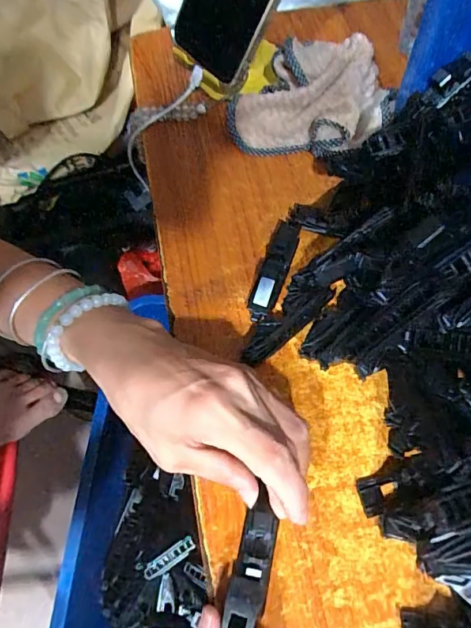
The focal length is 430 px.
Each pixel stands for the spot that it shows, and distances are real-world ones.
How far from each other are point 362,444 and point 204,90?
32.7 centimetres

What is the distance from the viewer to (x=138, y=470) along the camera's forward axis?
64.7 cm

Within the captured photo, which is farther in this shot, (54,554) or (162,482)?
(54,554)

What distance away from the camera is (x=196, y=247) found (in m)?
0.328

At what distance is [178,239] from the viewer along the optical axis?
331 millimetres

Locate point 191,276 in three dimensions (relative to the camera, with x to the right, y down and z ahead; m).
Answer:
(-0.032, -0.029, 0.319)

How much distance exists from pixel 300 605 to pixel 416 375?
14.0 cm

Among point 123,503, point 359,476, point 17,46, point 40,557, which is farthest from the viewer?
point 40,557

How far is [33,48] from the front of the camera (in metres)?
0.725

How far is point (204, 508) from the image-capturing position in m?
0.262

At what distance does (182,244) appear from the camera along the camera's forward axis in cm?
32.9

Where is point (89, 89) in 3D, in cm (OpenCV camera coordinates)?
(-26.2, -40.7, 75.8)

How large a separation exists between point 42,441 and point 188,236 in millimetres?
684

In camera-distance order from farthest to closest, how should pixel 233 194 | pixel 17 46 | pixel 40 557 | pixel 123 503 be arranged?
pixel 40 557, pixel 17 46, pixel 123 503, pixel 233 194

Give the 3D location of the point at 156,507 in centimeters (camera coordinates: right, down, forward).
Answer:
(-10.6, 26.4, 63.3)

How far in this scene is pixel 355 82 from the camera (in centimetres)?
33.1

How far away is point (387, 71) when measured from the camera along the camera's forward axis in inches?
15.85

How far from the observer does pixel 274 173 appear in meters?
0.351

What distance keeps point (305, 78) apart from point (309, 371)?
9.10 inches

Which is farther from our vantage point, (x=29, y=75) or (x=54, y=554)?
(x=54, y=554)

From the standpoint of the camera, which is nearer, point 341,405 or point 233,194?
point 341,405

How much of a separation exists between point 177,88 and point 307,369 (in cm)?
28.2

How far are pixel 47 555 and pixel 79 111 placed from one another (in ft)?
2.563
